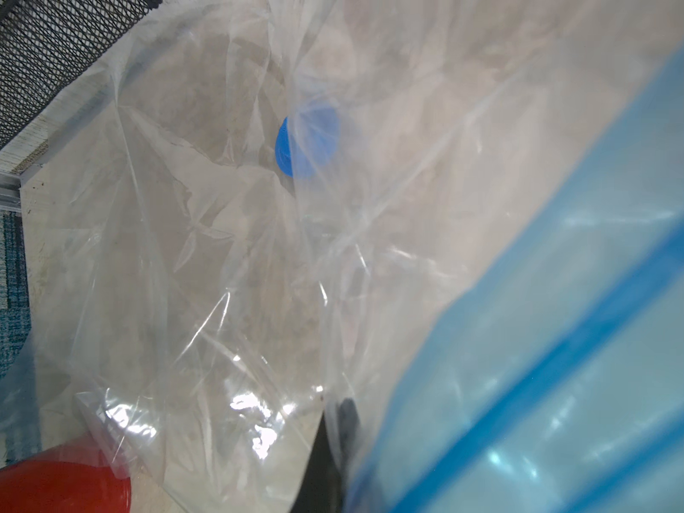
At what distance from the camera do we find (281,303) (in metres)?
0.211

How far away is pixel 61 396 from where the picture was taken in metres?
0.314

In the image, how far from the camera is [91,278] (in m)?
0.312

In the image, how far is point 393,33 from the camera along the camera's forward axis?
0.574ft

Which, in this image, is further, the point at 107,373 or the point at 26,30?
the point at 107,373

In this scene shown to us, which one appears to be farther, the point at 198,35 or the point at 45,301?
the point at 45,301

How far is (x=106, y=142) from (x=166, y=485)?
0.329 m

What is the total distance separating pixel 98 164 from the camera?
1.069 feet

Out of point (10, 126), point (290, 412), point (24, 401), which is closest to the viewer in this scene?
point (290, 412)

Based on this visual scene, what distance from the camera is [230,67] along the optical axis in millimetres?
246

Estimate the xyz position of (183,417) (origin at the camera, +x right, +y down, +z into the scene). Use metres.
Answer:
(-0.130, 0.124, 0.242)

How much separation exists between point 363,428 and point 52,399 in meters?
0.412

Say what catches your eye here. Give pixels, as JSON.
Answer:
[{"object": "round blue valve cap", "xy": [307, 142]}]

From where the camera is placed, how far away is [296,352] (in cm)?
20.6

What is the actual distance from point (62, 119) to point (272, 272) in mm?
371

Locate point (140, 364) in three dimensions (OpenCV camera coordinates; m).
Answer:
(-0.183, 0.092, 0.268)

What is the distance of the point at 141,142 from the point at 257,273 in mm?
200

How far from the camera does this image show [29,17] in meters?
0.205
